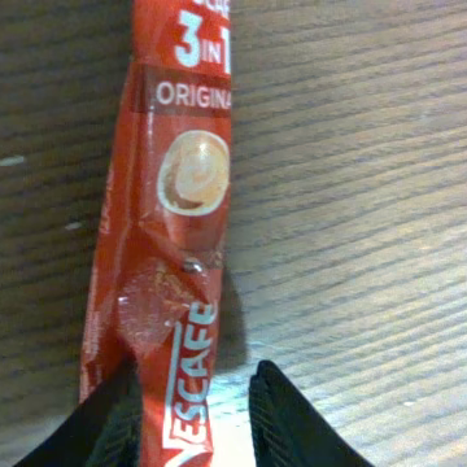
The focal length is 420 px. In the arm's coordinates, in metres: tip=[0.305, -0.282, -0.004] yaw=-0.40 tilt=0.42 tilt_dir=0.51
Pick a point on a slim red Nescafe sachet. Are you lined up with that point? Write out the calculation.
Slim red Nescafe sachet: pixel (156, 274)
Going straight down, the gripper lands at: (188, 383)
Offset right in the image: about -0.009 m
Offset up in the image: about 0.028 m
Image right, in the arm's axes = (cos(yaw), sin(yaw)) = (cos(-0.40), sin(-0.40)) = (0.921, -0.389)
Image up, in the arm's axes = (-sin(yaw), cos(yaw)) = (0.389, 0.921)
Move = offset right * image right + offset up * image up = -0.009 * (0.921, -0.389) + 0.028 * (0.389, 0.921) = (0.003, 0.029) m
New position = tip + move = (0.305, -0.282) + (0.003, 0.029) = (0.308, -0.253) m
Distance to move = sqrt(0.003^2 + 0.029^2) = 0.029 m
Lined up (within 0.02 m)? 0.029 >= 0.02, so no
